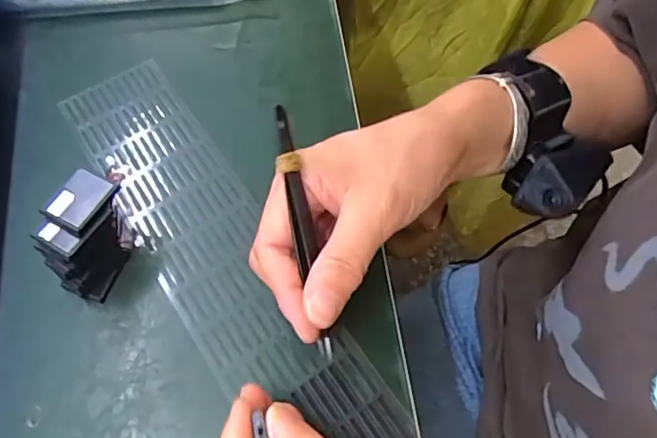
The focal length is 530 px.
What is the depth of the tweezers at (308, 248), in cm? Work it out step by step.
Opposite edges: (280, 104), (328, 362)
Actual span across the view ≈ 12.0 cm
Span in pixels = √((328 − 280)² + (362 − 104)²) = 262 px
Distance from the camera = focal length × actual span ÷ span in pixels = 530 × 12.0 ÷ 262 = 24.3 cm
